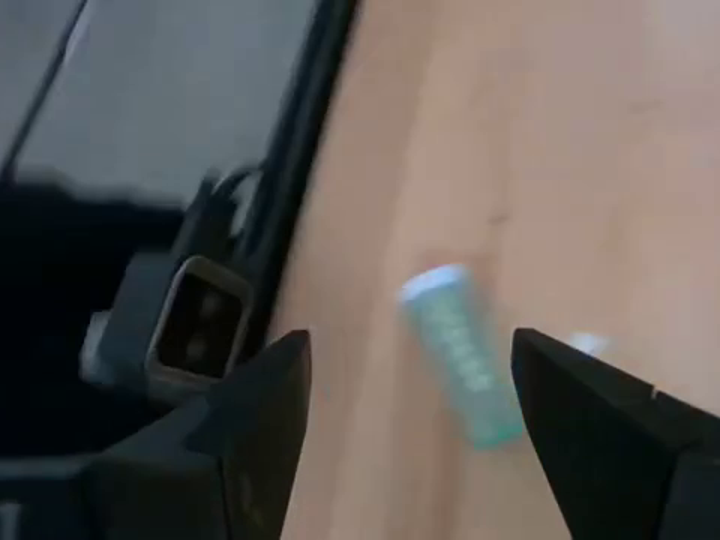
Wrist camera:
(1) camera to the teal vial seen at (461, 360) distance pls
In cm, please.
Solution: 18
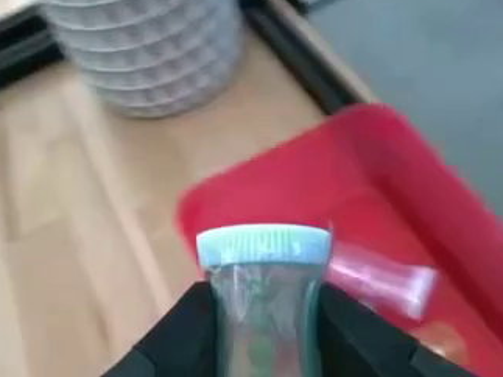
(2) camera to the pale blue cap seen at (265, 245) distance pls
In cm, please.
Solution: 9
